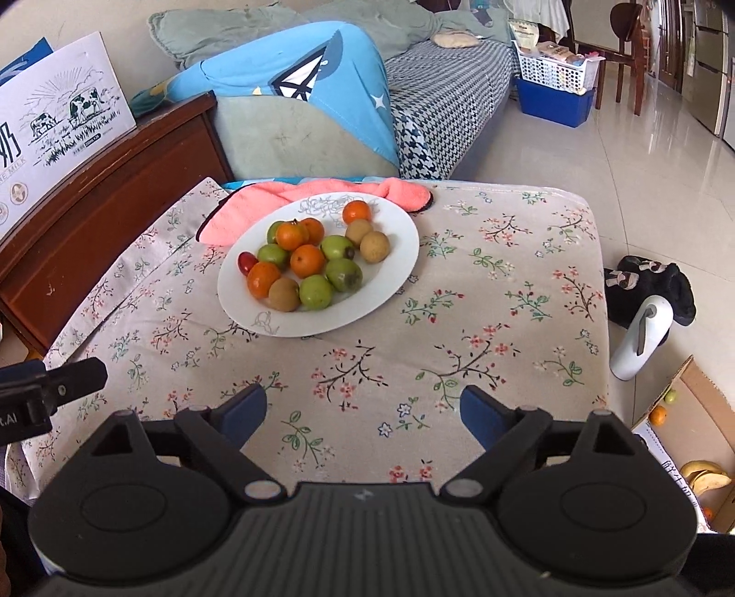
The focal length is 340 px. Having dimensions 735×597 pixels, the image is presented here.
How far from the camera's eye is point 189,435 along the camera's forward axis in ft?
0.23

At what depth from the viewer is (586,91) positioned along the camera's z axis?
110.4cm

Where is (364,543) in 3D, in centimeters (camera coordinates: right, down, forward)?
(0.0, 3.6, 4.4)

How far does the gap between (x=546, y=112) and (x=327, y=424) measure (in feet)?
5.90

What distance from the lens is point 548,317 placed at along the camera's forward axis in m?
0.25

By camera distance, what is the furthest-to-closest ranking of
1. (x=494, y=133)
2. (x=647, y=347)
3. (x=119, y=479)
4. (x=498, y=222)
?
(x=494, y=133) > (x=647, y=347) > (x=498, y=222) > (x=119, y=479)

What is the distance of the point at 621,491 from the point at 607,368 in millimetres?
225

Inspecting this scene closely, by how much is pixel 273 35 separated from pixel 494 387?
1.734 feet

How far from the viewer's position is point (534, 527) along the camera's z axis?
43 mm

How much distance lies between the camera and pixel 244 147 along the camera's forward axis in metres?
0.53

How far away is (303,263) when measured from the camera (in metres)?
0.30

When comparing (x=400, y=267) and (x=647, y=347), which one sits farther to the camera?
(x=647, y=347)

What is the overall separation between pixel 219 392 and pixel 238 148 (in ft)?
1.52

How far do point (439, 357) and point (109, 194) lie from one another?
1.569 ft

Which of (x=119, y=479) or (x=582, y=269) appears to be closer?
(x=119, y=479)

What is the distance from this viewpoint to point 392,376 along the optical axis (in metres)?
0.24

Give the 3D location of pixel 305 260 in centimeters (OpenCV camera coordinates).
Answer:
(-5.1, -4.4, 30.3)

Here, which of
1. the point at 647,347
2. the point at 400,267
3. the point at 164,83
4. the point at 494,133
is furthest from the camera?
the point at 494,133

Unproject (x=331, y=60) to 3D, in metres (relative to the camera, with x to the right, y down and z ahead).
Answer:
(-0.040, -0.323, 0.357)

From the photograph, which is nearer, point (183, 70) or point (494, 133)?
point (183, 70)

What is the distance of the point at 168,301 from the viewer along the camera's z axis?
355 mm

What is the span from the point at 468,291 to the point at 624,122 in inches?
81.41

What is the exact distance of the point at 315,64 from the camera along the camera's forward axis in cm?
36.8
